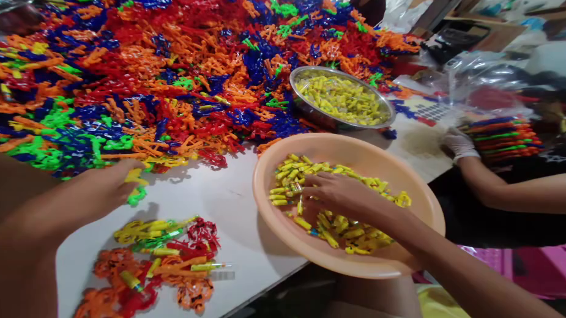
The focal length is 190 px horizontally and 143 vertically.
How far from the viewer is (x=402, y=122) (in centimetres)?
83.2

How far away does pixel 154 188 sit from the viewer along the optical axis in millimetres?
412

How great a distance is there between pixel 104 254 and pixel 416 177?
62.4cm

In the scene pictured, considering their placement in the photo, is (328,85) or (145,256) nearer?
(145,256)

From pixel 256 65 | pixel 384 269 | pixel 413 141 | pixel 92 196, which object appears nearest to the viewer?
pixel 92 196

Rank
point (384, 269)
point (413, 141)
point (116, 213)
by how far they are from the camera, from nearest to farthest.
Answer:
1. point (384, 269)
2. point (116, 213)
3. point (413, 141)

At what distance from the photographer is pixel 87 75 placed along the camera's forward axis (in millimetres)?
437

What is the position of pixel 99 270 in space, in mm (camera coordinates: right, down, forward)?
(-295, 237, 301)

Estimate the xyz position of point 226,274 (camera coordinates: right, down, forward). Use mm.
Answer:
(-96, 256, 334)

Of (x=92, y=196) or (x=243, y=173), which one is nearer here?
(x=92, y=196)

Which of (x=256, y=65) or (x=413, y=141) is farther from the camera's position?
(x=413, y=141)

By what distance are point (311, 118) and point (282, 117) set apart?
9.4 cm

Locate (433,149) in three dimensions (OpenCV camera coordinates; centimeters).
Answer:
(54.1, -5.1, 74.9)

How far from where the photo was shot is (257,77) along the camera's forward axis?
632 mm

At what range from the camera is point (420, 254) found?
0.283 m

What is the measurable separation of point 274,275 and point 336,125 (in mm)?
522

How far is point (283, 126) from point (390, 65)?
3.228 feet

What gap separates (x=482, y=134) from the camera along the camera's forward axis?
2.144ft

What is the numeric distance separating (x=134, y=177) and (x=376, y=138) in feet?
2.343

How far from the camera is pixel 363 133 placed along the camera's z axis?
2.286 feet

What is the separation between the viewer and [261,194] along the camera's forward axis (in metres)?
0.337

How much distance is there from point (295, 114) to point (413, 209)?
0.435 meters

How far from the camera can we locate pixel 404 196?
1.444 ft
